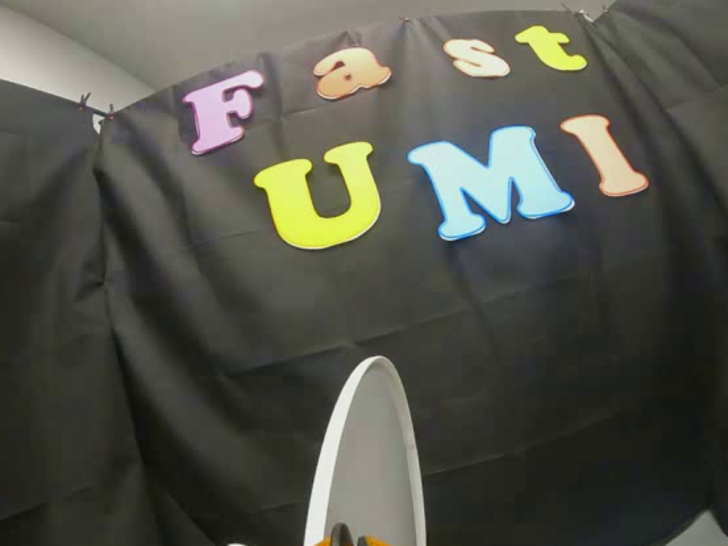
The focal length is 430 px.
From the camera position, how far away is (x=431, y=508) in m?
0.88

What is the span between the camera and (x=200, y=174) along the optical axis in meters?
1.14

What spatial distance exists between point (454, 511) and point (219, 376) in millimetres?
709

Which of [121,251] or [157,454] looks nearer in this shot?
[157,454]

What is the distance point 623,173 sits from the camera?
100.1 cm

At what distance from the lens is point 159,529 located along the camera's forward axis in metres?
0.83

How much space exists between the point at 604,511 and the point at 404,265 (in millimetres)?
910

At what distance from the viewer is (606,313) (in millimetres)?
937

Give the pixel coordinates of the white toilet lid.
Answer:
(367, 450)

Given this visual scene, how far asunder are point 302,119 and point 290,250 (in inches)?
18.20

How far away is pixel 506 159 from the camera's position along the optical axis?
1.05 meters

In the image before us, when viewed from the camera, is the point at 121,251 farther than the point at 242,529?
Yes

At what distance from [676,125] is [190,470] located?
5.728ft

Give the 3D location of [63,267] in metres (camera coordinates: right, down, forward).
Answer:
(-0.775, -0.062, 0.936)

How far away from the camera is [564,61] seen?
3.635ft

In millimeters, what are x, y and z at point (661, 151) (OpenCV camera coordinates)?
(822, -451, 972)

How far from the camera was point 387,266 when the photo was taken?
1028 millimetres
